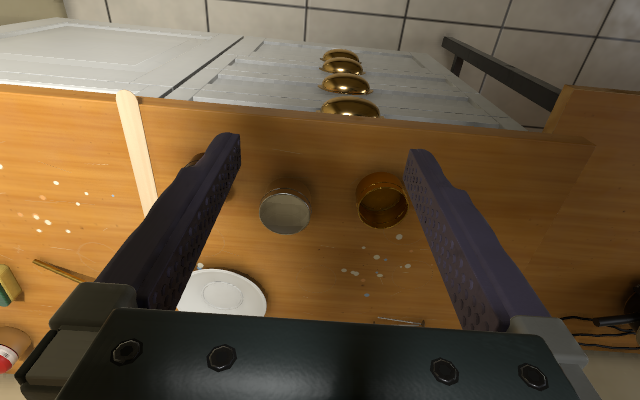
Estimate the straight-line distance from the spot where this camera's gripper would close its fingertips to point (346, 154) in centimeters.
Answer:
25.8

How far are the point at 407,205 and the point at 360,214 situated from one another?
0.195 feet

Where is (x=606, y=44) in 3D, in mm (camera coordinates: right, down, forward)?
(984, -534, 1166)

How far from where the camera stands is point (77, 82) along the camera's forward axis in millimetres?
528

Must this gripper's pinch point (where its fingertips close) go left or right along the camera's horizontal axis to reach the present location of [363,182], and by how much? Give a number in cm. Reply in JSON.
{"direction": "right", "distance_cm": 5.3}

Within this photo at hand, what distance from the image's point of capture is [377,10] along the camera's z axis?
1.120 m

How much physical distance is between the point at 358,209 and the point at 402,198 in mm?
68

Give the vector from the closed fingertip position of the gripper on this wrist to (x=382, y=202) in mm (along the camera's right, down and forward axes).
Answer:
(82, 25, 291)

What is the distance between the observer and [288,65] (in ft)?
2.517

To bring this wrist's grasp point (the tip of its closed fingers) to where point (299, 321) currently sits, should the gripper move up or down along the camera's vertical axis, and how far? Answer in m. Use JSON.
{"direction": "down", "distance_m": 0.044}

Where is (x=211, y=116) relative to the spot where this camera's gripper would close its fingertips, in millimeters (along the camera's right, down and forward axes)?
(-129, -76, 229)

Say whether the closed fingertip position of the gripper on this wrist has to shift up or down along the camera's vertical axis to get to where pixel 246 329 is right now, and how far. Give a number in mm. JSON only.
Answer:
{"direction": "down", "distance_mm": 44}

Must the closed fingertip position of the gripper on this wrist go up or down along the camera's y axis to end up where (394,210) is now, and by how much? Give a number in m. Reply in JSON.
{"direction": "down", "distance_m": 0.035}

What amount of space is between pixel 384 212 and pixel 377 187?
0.070 meters

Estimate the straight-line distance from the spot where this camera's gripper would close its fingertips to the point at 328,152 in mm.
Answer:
255

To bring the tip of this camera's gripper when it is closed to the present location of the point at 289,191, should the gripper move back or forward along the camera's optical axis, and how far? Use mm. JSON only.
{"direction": "forward", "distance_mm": 241}

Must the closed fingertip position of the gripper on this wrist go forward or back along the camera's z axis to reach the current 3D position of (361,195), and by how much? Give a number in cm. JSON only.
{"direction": "forward", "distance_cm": 24.6}

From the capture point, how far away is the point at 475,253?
10.0 centimetres

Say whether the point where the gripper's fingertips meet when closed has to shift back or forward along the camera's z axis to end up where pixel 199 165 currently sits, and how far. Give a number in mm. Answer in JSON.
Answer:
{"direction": "back", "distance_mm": 38}

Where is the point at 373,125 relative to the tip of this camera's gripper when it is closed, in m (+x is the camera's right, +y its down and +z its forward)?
(0.061, -0.067, 0.233)
